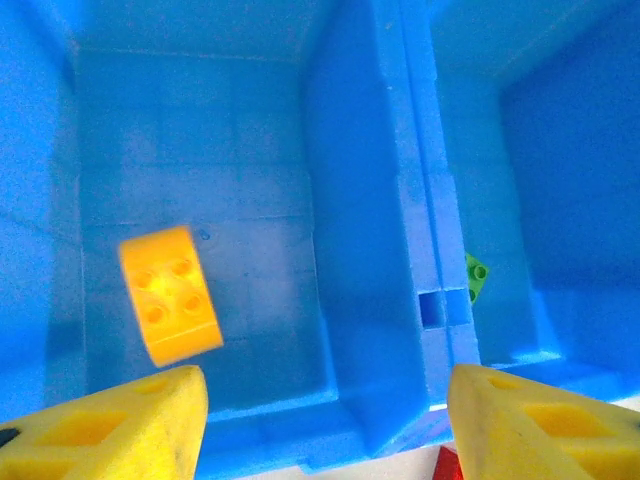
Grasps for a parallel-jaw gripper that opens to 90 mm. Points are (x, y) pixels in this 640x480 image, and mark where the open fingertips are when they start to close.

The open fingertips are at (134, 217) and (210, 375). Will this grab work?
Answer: Yes

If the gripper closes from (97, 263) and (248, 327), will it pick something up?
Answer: No

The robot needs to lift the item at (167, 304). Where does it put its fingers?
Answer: [[121, 311], [226, 278]]

